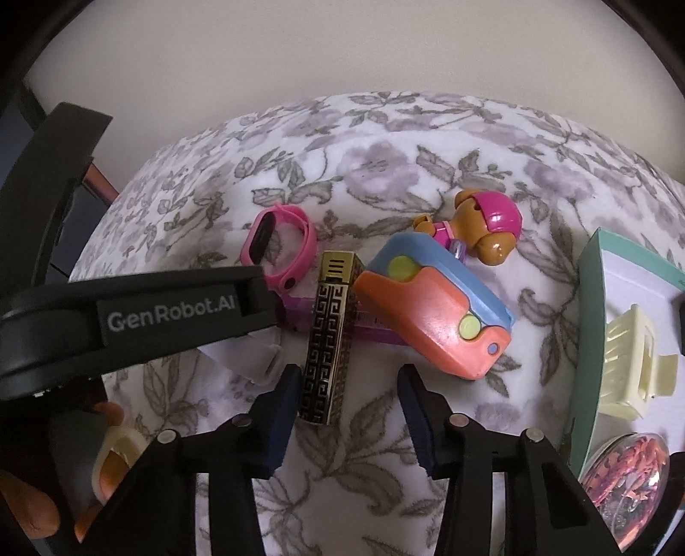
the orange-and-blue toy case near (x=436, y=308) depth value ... 0.100m.
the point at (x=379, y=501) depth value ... 0.100m.
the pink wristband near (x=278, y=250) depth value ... 0.181m.
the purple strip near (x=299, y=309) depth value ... 0.145m.
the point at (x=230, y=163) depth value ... 0.276m.
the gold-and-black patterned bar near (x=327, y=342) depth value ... 0.114m.
